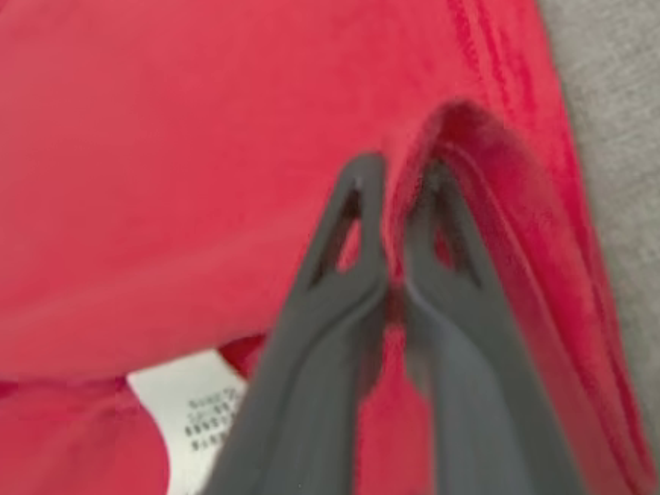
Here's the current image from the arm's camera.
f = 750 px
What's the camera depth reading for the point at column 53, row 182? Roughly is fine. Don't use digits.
Twenty-four centimetres
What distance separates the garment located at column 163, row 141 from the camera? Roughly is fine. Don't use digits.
Twenty-one centimetres
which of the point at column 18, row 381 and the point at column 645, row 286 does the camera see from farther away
The point at column 18, row 381
